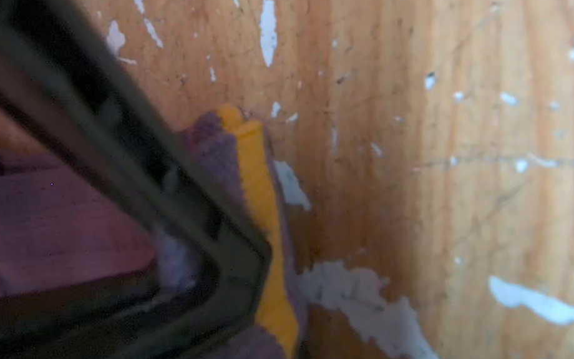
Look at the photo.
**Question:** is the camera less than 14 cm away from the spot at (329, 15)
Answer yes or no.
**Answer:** yes

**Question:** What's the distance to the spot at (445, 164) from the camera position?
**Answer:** 8.6 cm

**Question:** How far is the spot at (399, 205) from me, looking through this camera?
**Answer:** 9.2 cm

